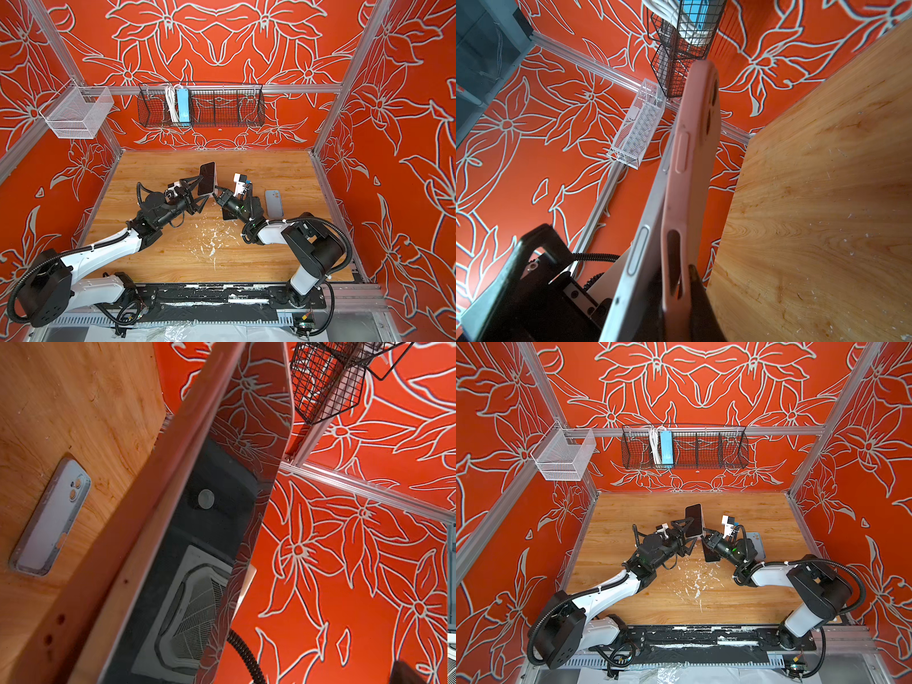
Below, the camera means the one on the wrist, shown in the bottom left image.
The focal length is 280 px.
measured depth of the pale blue phone case at (51, 520):
14.8 inches
the pale blue phone case at (51, 520) left/right of gripper:
Left
